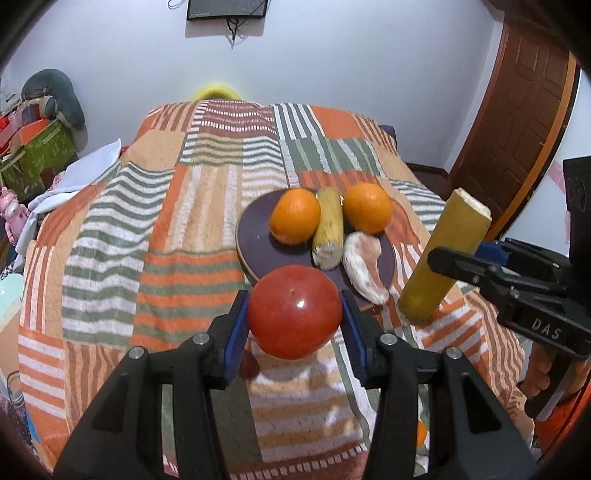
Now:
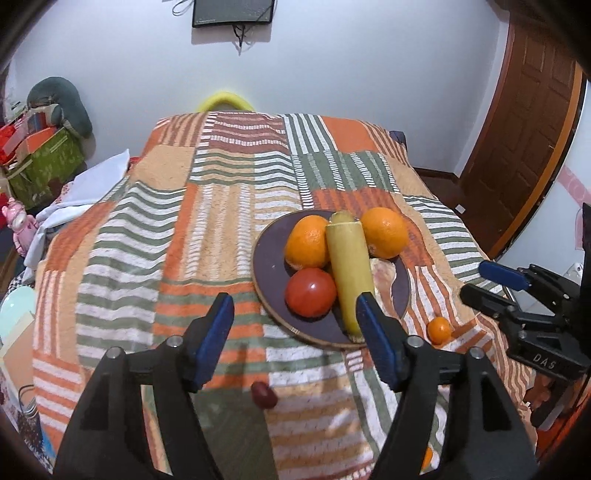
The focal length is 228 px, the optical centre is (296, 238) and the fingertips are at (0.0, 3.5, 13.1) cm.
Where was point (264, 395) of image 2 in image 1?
[245, 364]
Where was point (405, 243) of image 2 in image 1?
[390, 218]
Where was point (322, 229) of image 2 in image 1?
[306, 201]
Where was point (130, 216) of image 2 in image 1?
[121, 193]
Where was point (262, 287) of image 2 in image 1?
[247, 256]
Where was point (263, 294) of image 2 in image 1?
[247, 263]
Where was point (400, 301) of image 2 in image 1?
[385, 274]
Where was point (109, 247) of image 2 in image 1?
[98, 221]
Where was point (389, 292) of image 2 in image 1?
[375, 264]
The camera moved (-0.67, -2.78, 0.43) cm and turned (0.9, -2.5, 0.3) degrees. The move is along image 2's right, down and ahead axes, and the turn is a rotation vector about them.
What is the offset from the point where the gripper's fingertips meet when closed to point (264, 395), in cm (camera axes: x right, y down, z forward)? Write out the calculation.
Same point in image 1: (245, 364)
Lens distortion: too large to triangulate
Depth by eye ≈ 15.4 cm
Right of the camera ≈ -2.7 cm
Down from the camera ≈ 13.0 cm
From the fingertips = (right, down, depth) − fingertips = (-2.7, 13.0, 15.4) − (0.0, 3.5, 13.1) = (-2.7, 9.5, 2.3) cm
Between the fingers? no
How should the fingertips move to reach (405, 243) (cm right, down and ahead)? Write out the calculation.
Same point in image 1: (390, 218)
Lens distortion: too large to triangulate
Depth by eye ≈ 26.1 cm
Right of the camera ≈ 13.6 cm
Down from the camera ≈ 0.6 cm
From the fingertips = (right, down, depth) − fingertips = (13.6, 0.6, 26.1) − (0.0, 3.5, 13.1) = (13.6, -2.9, 13.0) cm
Between the fingers? no
